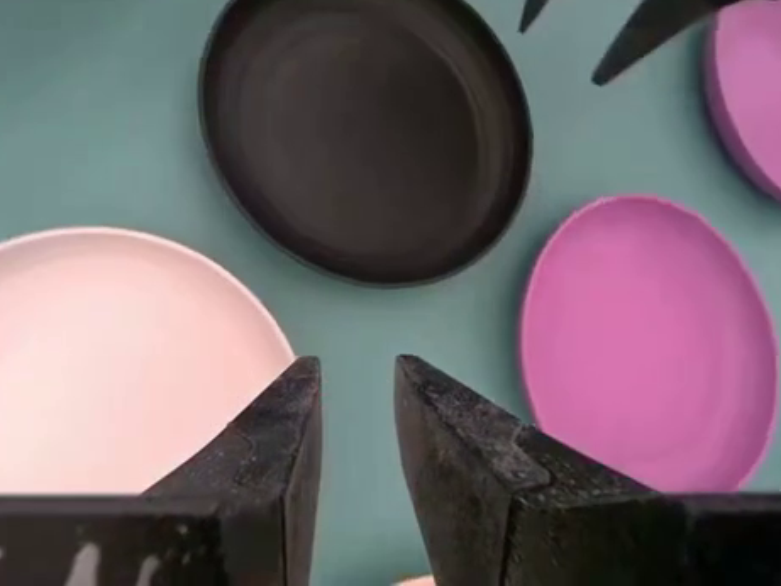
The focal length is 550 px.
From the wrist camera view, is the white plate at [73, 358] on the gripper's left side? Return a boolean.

true

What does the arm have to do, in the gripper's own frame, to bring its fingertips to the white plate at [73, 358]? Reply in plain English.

Shift 119 mm to the left, 61 mm down and 128 mm forward.

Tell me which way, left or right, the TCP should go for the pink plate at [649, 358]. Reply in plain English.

Right!

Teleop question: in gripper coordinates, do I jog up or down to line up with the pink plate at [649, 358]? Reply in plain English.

In the gripper's frame, the vertical direction toward the pink plate at [649, 358] is down.

